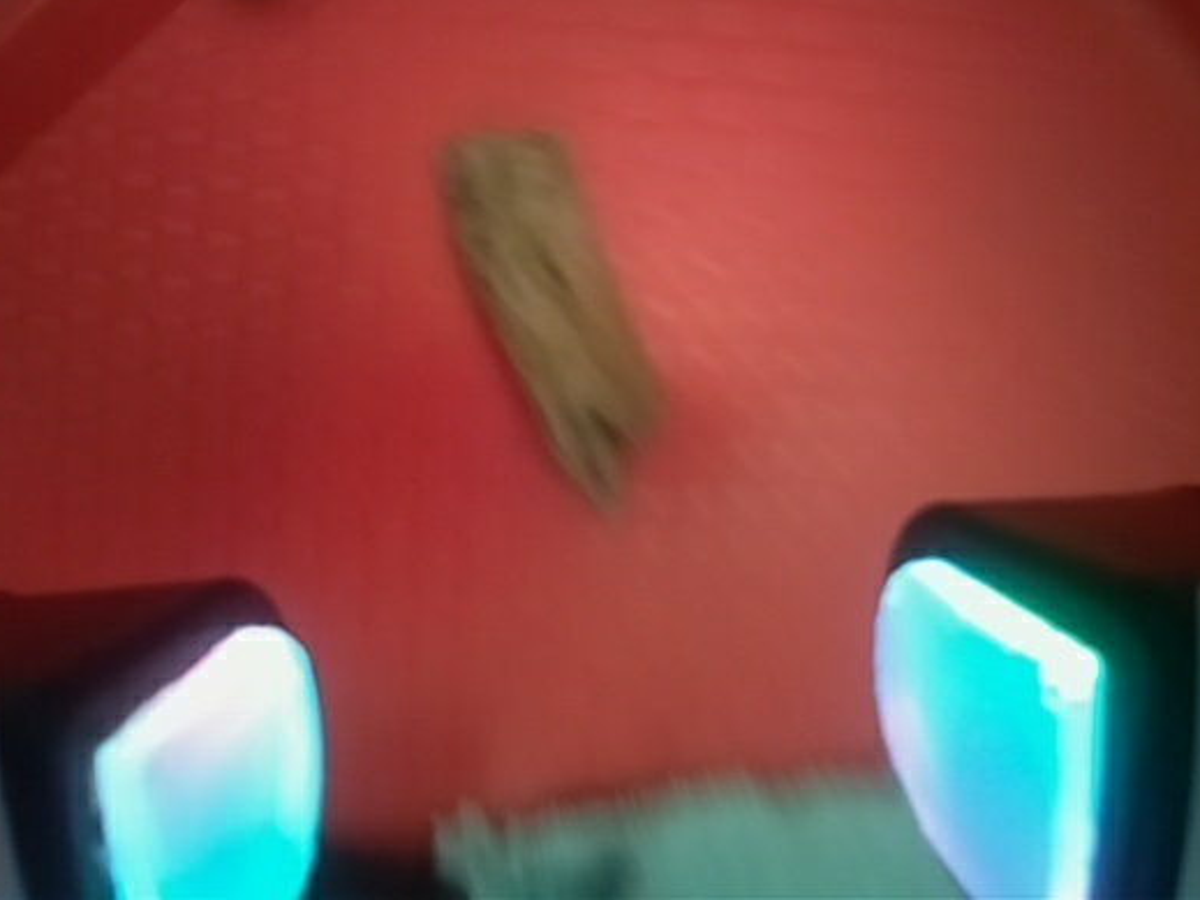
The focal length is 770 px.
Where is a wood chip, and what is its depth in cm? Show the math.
Pixel: (528, 241)
Edge pixels: (487, 136), (621, 473)
Span in pixels = √((621 − 487)² + (473 − 136)²) = 363 px
Real span ≈ 6.1 cm
Depth = focal length × real span ÷ span in pixels = 770 × 6.1 ÷ 363 = 12.9 cm
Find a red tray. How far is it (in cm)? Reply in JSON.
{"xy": [974, 170], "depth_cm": 13.9}
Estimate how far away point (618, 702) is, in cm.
13.5
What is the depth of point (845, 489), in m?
0.138
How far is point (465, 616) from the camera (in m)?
0.134
